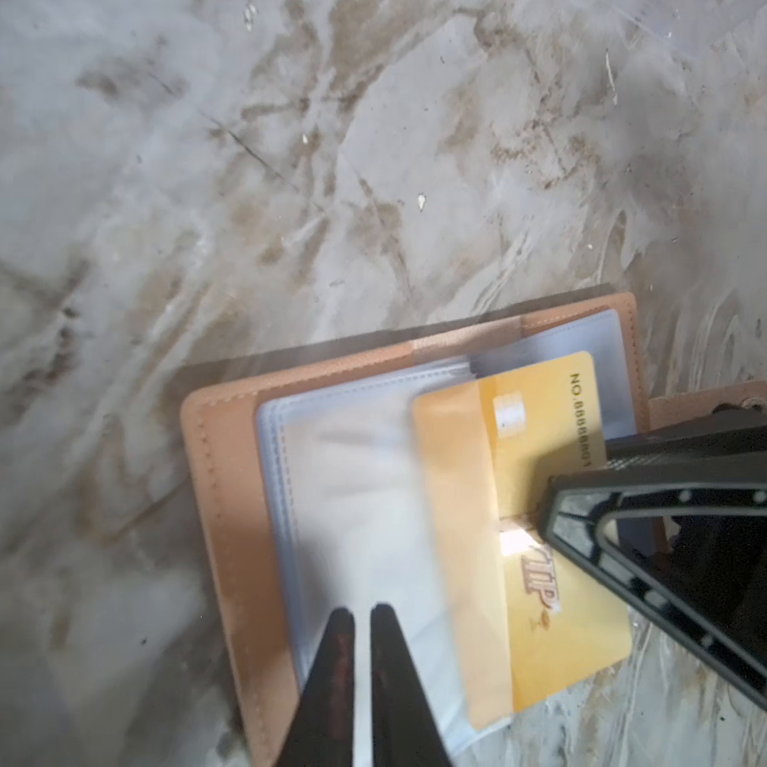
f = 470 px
### From the camera's view, which side of the gold credit card at pixel <556, 626>, right or left, is nearer to the gripper?
Left

### If the gripper needs to reach the gold credit card at pixel <556, 626>, does it go right or left from the camera's viewpoint?
Right

